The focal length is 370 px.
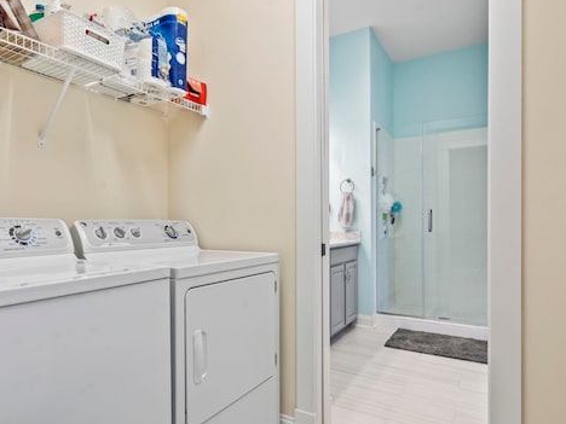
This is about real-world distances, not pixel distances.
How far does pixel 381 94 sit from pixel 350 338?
8.08 ft

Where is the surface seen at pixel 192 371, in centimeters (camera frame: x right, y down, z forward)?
(-30, 52, 116)

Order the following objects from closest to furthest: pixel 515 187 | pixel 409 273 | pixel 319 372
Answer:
pixel 515 187 → pixel 319 372 → pixel 409 273

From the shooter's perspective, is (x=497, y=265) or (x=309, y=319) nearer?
(x=497, y=265)

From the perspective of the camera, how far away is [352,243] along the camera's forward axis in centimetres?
333

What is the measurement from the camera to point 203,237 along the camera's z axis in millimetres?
1903

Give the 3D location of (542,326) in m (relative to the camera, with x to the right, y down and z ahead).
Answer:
(0.85, 0.38, 1.26)

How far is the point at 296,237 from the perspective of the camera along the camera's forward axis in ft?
5.42

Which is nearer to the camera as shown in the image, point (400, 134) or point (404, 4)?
point (404, 4)

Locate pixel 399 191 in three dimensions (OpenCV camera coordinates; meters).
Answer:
(1.23, -0.21, 4.00)

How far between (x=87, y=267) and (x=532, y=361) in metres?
1.49

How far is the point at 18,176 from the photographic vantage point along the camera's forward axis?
1385mm

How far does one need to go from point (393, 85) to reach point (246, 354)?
3780 mm

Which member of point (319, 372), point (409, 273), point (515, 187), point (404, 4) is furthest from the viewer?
point (409, 273)

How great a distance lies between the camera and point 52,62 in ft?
4.39

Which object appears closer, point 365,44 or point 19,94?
point 19,94

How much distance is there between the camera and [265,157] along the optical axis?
1.75 metres

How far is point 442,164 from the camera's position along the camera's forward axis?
3.85 m

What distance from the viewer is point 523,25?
1.31 metres

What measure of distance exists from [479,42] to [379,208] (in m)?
1.93

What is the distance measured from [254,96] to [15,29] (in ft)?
3.18

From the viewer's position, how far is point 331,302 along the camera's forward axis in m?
2.88

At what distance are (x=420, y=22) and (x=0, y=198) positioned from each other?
3578 millimetres
